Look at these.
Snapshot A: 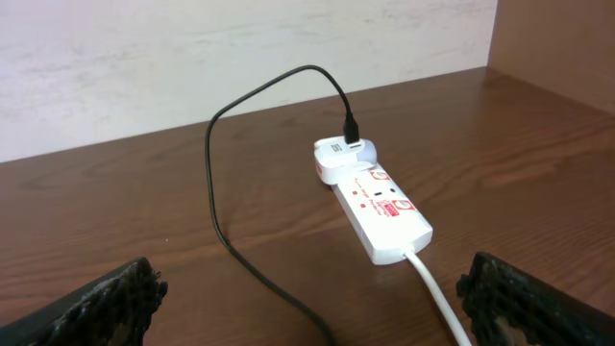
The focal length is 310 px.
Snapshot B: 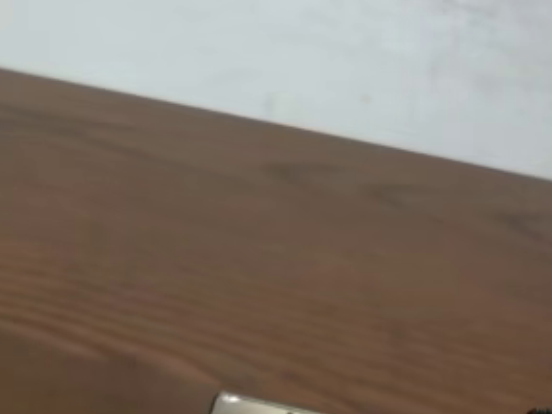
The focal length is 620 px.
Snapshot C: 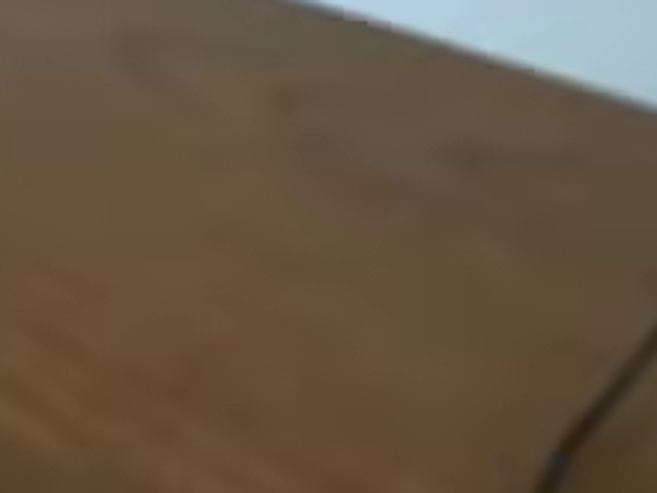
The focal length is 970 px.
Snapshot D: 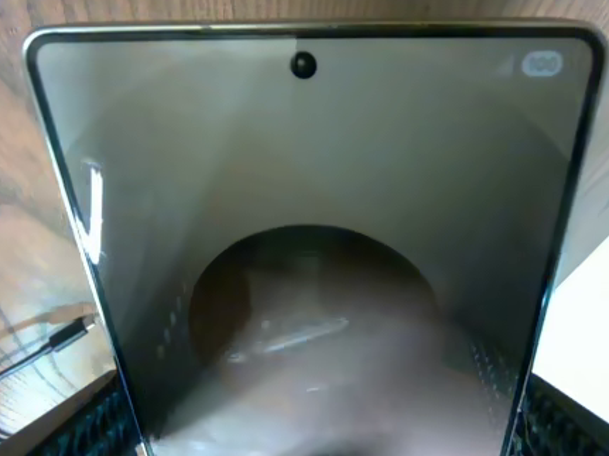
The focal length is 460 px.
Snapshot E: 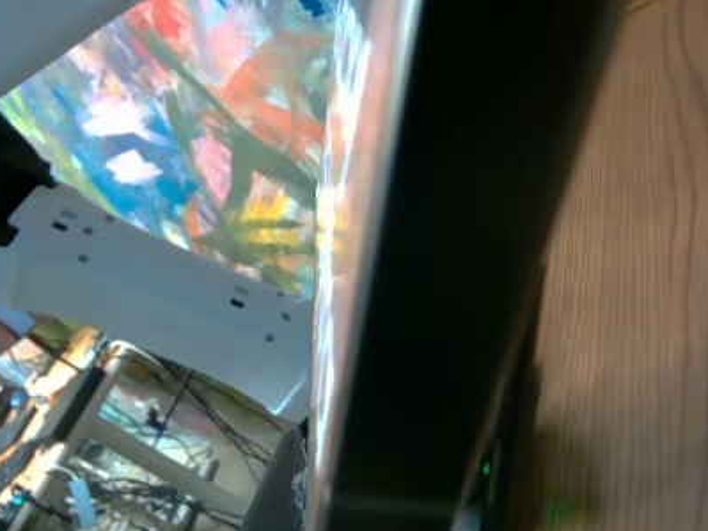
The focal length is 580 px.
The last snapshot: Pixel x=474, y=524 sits 38 cm from the camera.
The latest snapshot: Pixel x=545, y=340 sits 47 cm from the camera.
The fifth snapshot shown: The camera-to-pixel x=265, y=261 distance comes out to 136 cm.
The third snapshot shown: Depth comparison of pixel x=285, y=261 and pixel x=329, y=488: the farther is pixel x=285, y=261.
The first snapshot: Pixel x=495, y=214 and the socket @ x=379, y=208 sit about 13 cm from each other.
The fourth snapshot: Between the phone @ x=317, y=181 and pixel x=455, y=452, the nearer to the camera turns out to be the phone @ x=317, y=181.
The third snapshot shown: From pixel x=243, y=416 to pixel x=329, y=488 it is 4 cm.
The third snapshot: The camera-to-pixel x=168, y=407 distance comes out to 37 cm.
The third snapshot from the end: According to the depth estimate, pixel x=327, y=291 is 42 cm from the camera.
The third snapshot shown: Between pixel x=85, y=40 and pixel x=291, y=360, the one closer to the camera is pixel x=291, y=360.
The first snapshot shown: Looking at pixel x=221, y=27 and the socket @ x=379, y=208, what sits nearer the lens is the socket @ x=379, y=208.
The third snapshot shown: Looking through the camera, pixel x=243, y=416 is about 37 cm away.
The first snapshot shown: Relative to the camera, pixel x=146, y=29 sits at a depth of 50 cm.
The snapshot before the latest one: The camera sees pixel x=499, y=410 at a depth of 9 cm.
